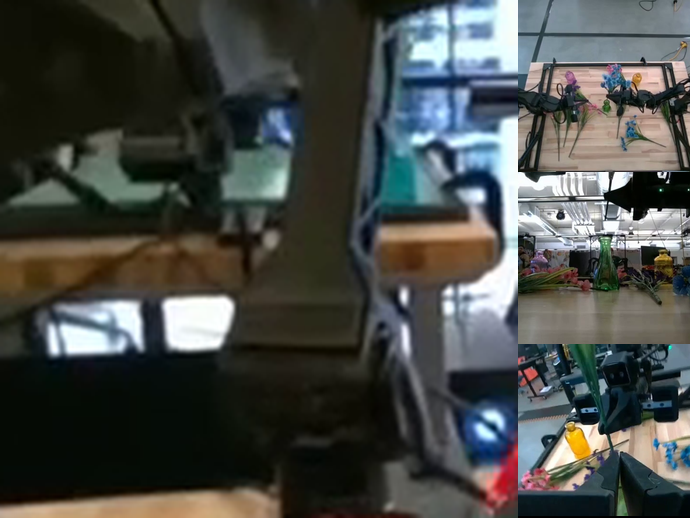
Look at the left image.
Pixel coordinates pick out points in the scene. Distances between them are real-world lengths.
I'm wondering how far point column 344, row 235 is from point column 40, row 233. A string stretched from point column 40, row 233 to point column 344, row 235 would measure 113.3 cm.
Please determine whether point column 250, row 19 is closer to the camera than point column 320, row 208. Yes.
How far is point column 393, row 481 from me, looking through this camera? The distance between the lens and point column 393, row 481 is 58.1 cm.
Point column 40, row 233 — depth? Point column 40, row 233 appears at a camera distance of 163.0 cm.
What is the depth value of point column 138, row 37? The z-distance from the camera to point column 138, row 37 is 19.4 cm.
